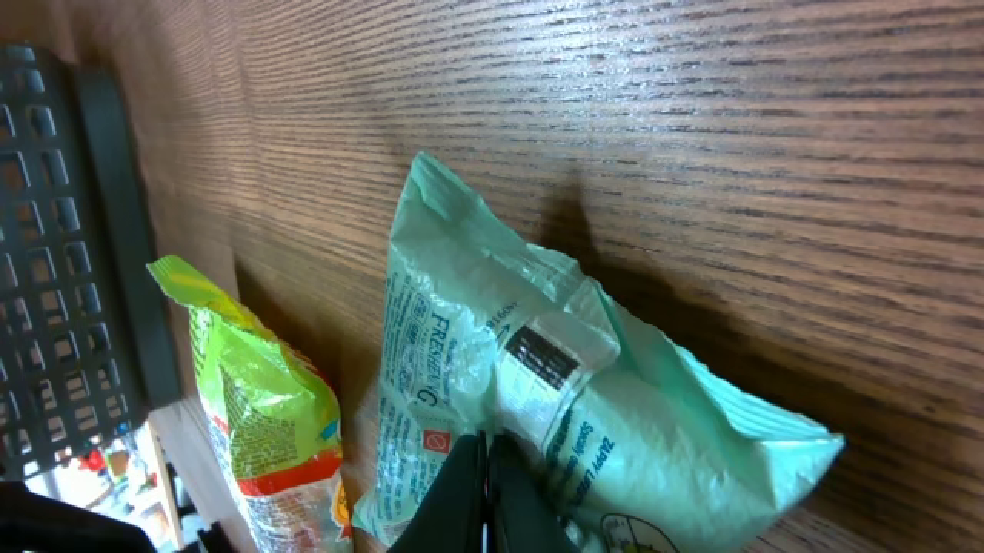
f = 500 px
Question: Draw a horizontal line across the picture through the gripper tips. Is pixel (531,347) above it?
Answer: yes

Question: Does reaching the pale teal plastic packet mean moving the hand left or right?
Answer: right

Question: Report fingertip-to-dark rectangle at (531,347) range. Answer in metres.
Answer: about 0.032 m

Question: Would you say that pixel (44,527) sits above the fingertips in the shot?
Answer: no

